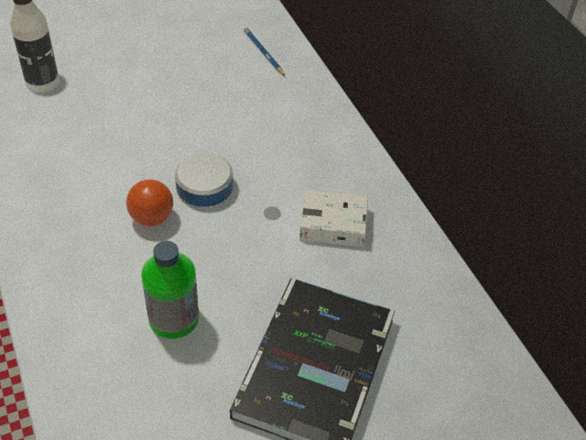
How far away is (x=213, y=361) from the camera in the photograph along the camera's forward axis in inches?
41.04

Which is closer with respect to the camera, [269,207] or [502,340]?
[502,340]

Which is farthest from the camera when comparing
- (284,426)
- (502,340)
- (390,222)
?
(390,222)

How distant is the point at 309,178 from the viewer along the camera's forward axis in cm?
126.0

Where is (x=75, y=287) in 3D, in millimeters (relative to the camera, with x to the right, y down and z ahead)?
(-292, 90, 1109)

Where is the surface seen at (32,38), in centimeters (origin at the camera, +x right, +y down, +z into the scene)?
(-40.7, -28.3, 128.7)

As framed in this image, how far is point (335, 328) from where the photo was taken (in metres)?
1.056

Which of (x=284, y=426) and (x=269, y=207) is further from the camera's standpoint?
(x=269, y=207)

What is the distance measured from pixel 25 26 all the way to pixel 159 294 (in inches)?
21.36

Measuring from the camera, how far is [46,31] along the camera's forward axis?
1301mm

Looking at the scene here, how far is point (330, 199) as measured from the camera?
1193 millimetres

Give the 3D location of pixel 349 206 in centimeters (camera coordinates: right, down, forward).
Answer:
(8.0, -1.9, 118.5)

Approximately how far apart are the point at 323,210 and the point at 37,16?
54.2 cm

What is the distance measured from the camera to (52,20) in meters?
1.498

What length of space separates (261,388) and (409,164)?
78.9cm

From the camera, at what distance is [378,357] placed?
3.380 ft

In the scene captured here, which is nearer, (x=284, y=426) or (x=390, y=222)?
(x=284, y=426)

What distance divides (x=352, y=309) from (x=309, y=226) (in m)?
0.143

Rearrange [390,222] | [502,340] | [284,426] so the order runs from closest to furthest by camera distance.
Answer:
[284,426], [502,340], [390,222]

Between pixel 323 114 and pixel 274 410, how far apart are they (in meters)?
0.552

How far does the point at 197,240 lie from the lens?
3.841 ft

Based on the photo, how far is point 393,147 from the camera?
1.718 meters

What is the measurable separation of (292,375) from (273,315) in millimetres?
90
